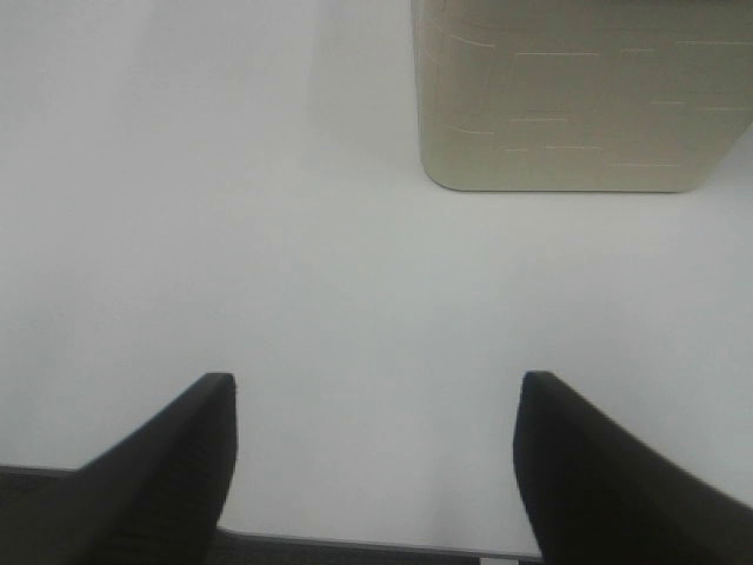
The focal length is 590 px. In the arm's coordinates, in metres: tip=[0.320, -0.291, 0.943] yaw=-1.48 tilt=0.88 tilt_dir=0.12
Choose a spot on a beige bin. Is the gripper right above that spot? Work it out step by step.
Beige bin: pixel (577, 106)
Where the gripper would land: (380, 522)
Gap right in the picture ≈ 0.116 m
Gap up in the picture ≈ 0.213 m
Picture right, in the arm's axes = (cos(yaw), sin(yaw)) = (cos(-1.48), sin(-1.48)) = (0.091, -0.996)
Picture up, in the arm's axes = (-sin(yaw), cos(yaw)) = (0.996, 0.091)
Move = gap right · picture right + gap up · picture up = 0.116 · (0.091, -0.996) + 0.213 · (0.996, 0.091) = (0.223, -0.096) m
Goal = tip + move = (0.320, -0.291) + (0.223, -0.096) = (0.543, -0.387) m
Length of the move = √(0.223² + (-0.096)²) = 0.243 m
Lined up (within 0.02 m)? 0.243 ≥ 0.02, so no
